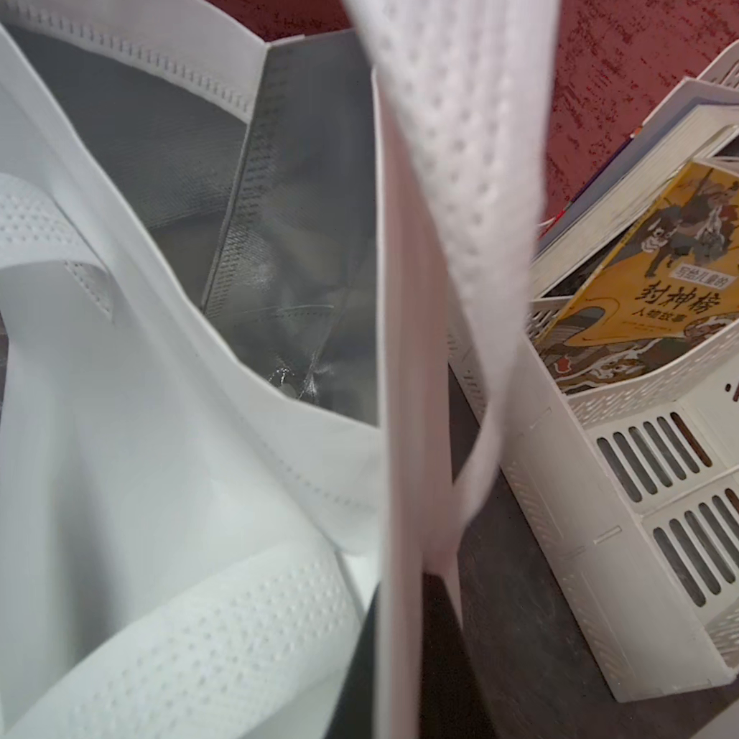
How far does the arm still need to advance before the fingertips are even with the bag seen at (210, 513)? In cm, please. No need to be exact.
approximately 2 cm

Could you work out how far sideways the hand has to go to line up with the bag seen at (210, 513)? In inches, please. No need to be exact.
2 in left

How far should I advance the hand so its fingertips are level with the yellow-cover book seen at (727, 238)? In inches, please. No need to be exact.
approximately 10 in

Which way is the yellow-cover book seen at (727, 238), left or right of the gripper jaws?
right

